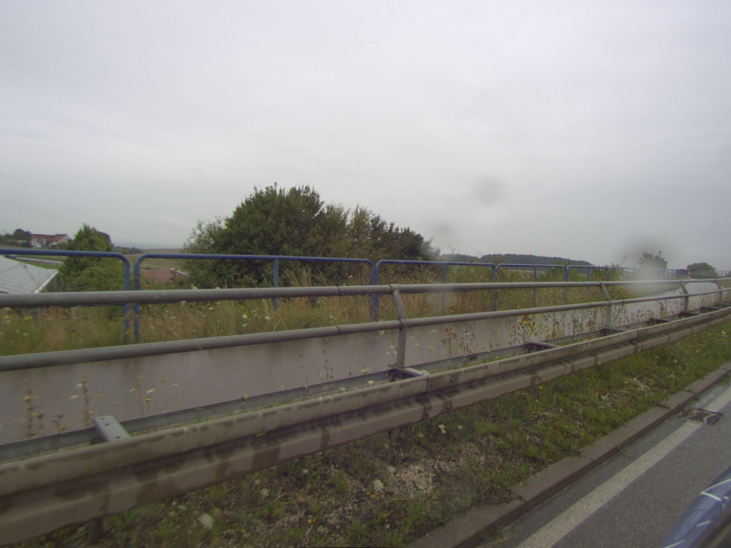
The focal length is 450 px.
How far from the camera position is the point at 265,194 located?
34.0 meters

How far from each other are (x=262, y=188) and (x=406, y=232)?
13338 millimetres

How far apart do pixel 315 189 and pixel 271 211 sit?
511 centimetres

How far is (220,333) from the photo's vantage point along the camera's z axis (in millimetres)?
6658

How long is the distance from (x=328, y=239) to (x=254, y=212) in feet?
19.4

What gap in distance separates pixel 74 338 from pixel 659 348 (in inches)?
315

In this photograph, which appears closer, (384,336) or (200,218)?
(384,336)

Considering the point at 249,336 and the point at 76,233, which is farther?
the point at 76,233

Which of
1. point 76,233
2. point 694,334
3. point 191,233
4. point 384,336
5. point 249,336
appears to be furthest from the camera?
point 76,233

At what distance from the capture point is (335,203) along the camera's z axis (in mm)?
34120

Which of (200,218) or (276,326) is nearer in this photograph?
(276,326)

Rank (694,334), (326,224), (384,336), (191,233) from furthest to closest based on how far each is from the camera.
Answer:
(326,224), (191,233), (694,334), (384,336)

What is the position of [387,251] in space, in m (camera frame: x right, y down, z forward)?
(1.85, -1.83, 38.38)

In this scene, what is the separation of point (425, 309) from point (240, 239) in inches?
888

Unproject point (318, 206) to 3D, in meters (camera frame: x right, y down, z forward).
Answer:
(-3.59, -4.93, 34.10)

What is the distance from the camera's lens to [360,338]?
297 inches

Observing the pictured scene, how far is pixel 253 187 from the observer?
1351 inches

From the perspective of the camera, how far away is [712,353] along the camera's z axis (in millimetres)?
7626

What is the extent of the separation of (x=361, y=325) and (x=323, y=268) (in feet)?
83.3

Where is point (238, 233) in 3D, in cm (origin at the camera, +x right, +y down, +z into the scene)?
(-824, -253, 2904)

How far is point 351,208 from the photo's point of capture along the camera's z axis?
3489 cm

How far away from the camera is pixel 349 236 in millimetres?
37481

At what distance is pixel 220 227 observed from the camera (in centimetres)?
3390
